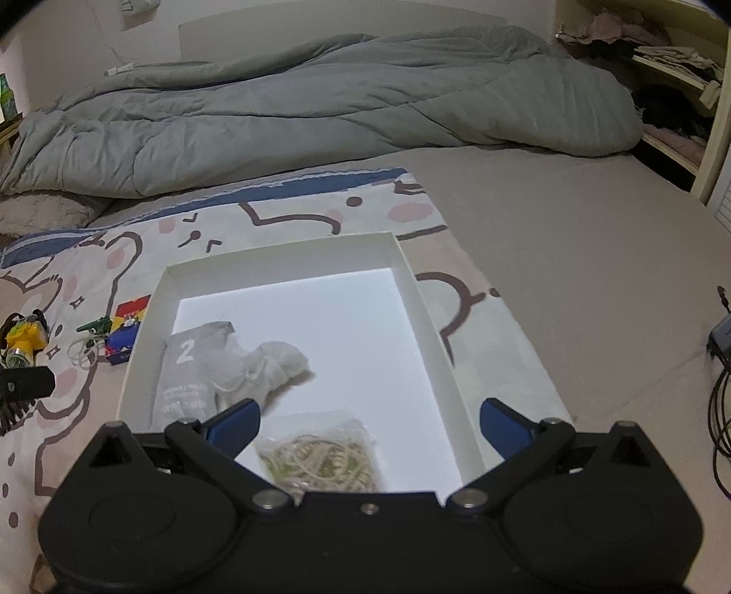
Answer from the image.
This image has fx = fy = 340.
[request] Quick one: the point at (278, 363) or the point at (636, 257), which is farther out from the camera?
[reply] the point at (636, 257)
[request] What depth would a depth sensor at the camera report for the point at (611, 400)? Report lengths in cm. A rough figure will do.
[reply] roughly 28 centimeters
[request] Find the distance between the point at (357, 361) and the camera. Report lengths in cm. A rough figure will do.
[reply] roughly 31 centimeters
[request] Please report how much more distance separates the camera from the point at (645, 345) than from the point at (368, 479). Report lengths in cm. A rough figure will do.
[reply] roughly 11 centimeters
[request] Taking depth into account, what's the distance between the point at (368, 479) and the point at (611, 400)? Report lengths in cm. A rough figure will do.
[reply] roughly 26 centimeters
[request] Work out how far the point at (202, 339) is from the camera's viewpoint. Report lengths in cm. A rough figure will do.
[reply] roughly 30 centimeters
[request] what's the real distance the point at (636, 257) to the point at (202, 339)
Report lengths in cm. A rough figure will do.
[reply] roughly 63 centimeters
[request] how far is it the point at (645, 345) to the point at (357, 361)
Report lengths in cm. A rough figure will do.
[reply] roughly 35 centimeters
